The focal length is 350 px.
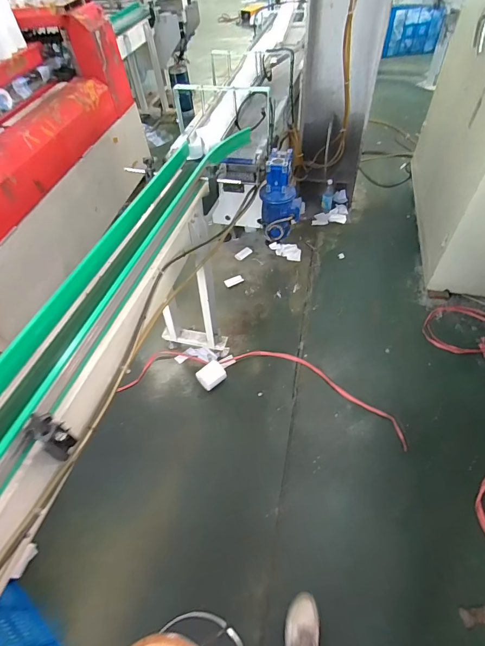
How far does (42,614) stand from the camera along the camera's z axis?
116.1 cm

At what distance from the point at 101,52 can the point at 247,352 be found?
2142 millimetres

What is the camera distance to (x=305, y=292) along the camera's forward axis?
207.8 centimetres

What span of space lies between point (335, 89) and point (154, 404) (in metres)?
2.107

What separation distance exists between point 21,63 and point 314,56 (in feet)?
5.645

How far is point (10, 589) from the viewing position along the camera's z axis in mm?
1160

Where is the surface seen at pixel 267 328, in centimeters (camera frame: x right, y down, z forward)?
(13.3, 3.1, 187.8)

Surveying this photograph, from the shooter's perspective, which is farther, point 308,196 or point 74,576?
point 308,196

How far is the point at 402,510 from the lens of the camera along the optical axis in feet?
4.625

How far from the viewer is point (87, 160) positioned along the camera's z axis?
214.8cm

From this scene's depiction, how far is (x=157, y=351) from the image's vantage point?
5.956 feet

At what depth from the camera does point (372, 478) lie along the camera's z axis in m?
1.480

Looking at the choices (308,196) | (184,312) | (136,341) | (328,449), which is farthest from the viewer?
(308,196)

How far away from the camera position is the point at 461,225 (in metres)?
1.610

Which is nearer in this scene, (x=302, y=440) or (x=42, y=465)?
(x=42, y=465)

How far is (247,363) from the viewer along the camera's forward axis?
1707 mm

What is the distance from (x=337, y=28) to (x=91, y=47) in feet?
4.890

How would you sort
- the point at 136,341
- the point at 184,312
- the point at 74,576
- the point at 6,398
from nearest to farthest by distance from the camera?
the point at 6,398 → the point at 136,341 → the point at 74,576 → the point at 184,312

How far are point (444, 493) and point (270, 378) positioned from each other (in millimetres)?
820

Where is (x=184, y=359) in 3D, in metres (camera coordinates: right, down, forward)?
(-0.299, 0.188, 1.781)

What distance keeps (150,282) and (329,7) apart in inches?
77.42

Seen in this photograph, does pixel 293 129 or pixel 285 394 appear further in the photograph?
pixel 293 129

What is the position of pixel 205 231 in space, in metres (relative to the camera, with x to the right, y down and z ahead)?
(-0.138, -0.344, 1.307)
